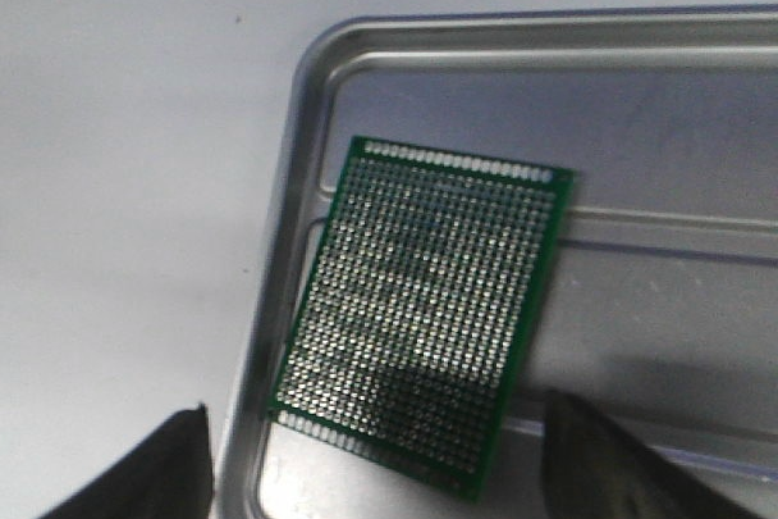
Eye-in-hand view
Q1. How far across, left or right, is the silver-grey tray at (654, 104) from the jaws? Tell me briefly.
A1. About 2.6 inches right, I think.

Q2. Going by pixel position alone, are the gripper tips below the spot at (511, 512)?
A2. No.

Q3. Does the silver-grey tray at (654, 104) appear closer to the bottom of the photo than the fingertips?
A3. No.

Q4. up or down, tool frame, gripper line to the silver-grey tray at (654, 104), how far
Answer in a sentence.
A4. Nudge it 2.2 inches up.

